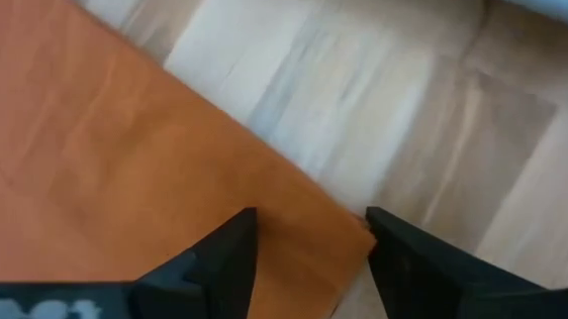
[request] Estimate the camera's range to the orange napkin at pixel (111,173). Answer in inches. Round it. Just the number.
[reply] 5
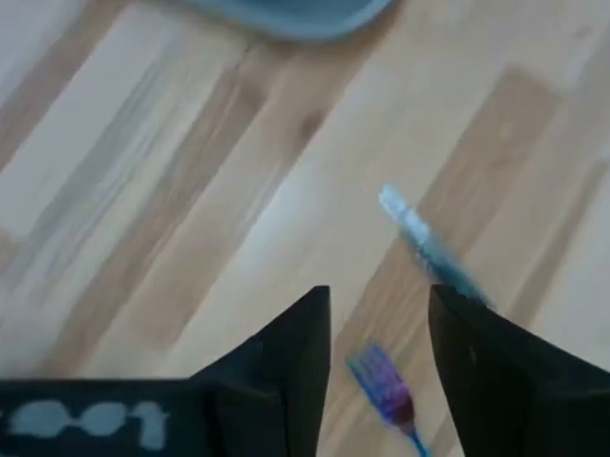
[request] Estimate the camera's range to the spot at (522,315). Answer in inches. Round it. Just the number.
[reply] 10
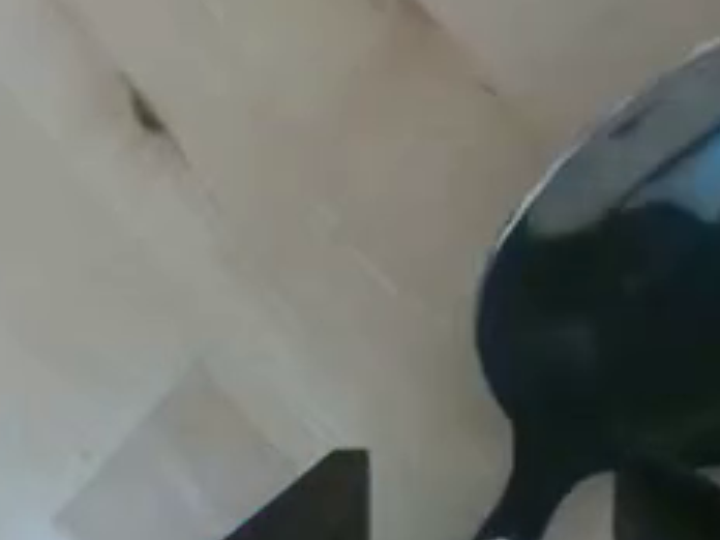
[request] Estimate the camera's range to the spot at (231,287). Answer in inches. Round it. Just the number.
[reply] 5
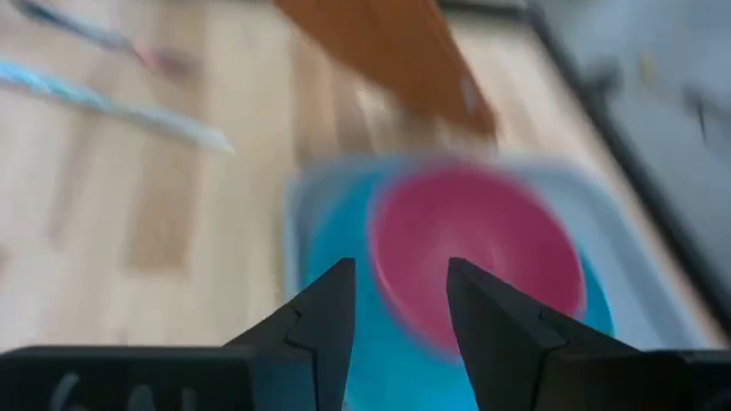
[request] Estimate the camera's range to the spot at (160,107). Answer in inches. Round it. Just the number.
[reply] 14
